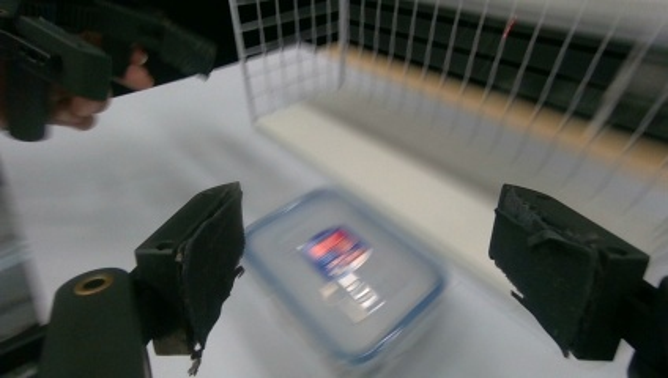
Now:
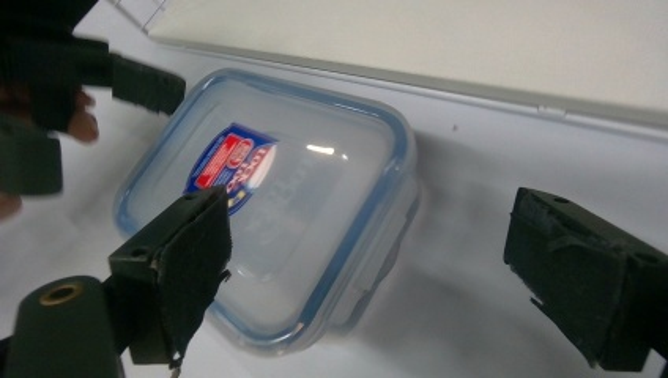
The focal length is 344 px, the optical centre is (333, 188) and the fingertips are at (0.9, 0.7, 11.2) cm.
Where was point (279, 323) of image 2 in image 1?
[356, 349]
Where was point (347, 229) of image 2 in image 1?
[404, 315]
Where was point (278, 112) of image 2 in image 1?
[372, 233]
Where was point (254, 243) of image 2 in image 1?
[347, 301]
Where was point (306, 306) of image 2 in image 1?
[375, 345]
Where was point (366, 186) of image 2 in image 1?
[418, 297]
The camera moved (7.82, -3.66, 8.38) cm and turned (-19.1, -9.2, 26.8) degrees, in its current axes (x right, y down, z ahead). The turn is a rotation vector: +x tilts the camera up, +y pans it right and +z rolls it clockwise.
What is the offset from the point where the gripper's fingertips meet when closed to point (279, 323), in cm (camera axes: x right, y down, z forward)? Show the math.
In image 1: (356, 349)
Lens distortion: small
Corrected for the turn = (356, 349) rotated by (19.1, 9.2, -26.8) degrees = (449, 193)
Parallax in x = 449 - 279 = 170 px
Pixels from centre = 449 - 333 = 116 px
Depth = (focal length × move right - pixels from centre × move ahead) / parallax = (344 × 7.82 - 116 × 8.38) / 170 = (2690.08 - 972.08) / 170 = 1718 / 170 = 10.1 cm
Right of the camera = (x - centre x) × depth / focal length = (279 - 333) × 10.1 / 344 = -1.6 cm
Down from the camera = (y - centre y) × depth / focal length = (323 - 188) × 10.1 / 344 = 4.0 cm
Offset = (right, down, depth) - fingertips = (-1.6, 4.0, 10.1) - (0.9, 0.7, 11.2) = (-2.5, 3.3, -1.1) cm
Would the fingertips close on that exact spot? no
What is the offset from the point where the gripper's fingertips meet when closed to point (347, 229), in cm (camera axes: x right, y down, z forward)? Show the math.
In image 1: (404, 315)
Lens distortion: small
Corrected for the turn = (404, 315) rotated by (19.1, 9.2, -26.8) degrees = (482, 144)
Parallax in x = 482 - 347 = 135 px
Pixels from centre = 482 - 333 = 149 px
Depth = (focal length × move right - pixels from centre × move ahead) / parallax = (344 × 7.82 - 149 × 8.38) / 135 = (2690.08 - 1248.62) / 135 = 1441.46 / 135 = 10.7 cm
Right of the camera = (x - centre x) × depth / focal length = (347 - 333) × 10.7 / 344 = 0.4 cm
Down from the camera = (y - centre y) × depth / focal length = (229 - 188) × 10.7 / 344 = 1.3 cm
Offset = (right, down, depth) - fingertips = (0.4, 1.3, 10.7) - (0.9, 0.7, 11.2) = (-0.5, 0.6, -0.5) cm
Would the fingertips close on that exact spot? yes
